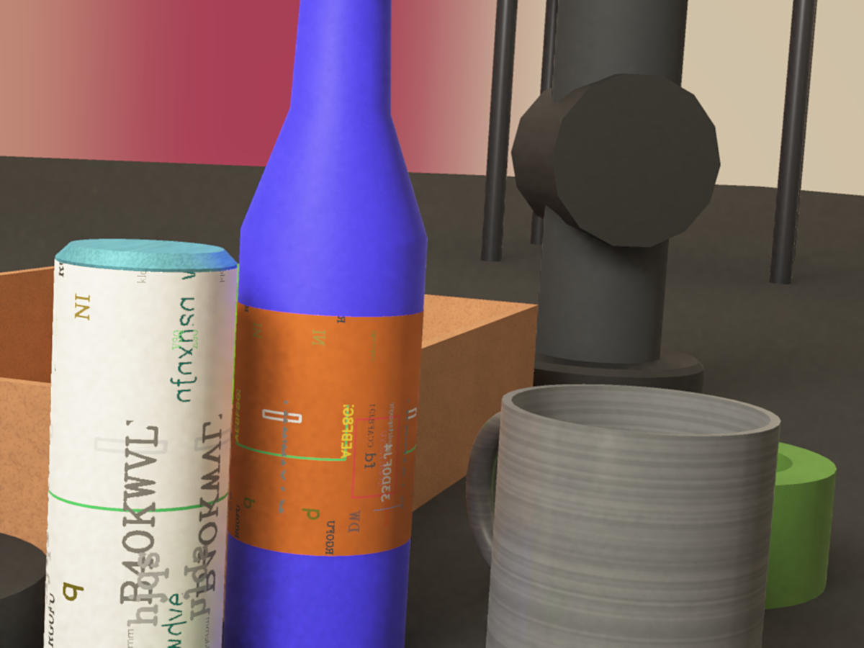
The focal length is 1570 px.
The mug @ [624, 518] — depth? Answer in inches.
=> 18.2 inches
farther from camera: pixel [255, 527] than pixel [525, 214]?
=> no
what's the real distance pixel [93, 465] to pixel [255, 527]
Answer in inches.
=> 2.6 inches
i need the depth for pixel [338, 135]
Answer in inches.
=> 19.0 inches
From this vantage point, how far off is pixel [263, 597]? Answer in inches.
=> 19.4 inches
